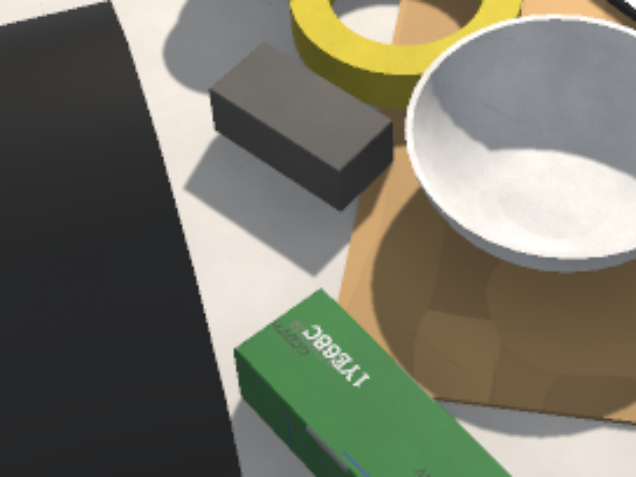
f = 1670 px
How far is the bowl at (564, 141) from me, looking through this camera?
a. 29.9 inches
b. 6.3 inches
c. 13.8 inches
a.
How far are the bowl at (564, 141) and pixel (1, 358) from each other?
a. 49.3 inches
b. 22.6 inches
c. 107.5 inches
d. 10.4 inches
b.
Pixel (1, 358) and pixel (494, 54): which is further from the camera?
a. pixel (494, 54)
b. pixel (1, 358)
a.
